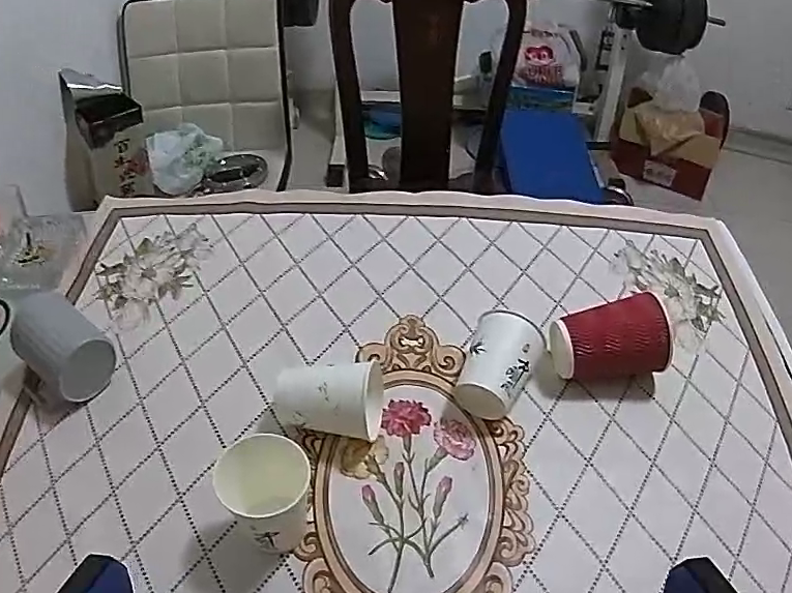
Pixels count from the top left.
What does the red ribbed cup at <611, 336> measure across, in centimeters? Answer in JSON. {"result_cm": 8.0}
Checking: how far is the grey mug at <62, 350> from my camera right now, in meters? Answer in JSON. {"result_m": 0.561}
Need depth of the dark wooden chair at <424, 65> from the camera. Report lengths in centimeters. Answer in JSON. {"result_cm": 127.5}
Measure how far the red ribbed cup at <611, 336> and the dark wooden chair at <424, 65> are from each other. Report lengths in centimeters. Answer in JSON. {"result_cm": 94.3}
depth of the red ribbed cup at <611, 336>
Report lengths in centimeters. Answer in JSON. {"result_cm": 59.9}
